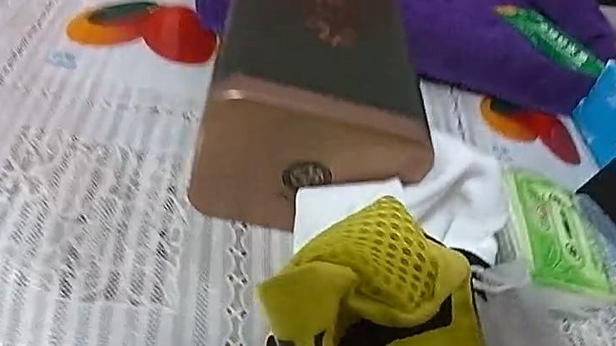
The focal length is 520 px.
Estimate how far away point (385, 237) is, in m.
0.126
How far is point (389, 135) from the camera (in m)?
0.172
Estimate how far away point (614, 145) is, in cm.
31.0
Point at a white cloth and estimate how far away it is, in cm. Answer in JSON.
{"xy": [459, 191], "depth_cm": 18.2}
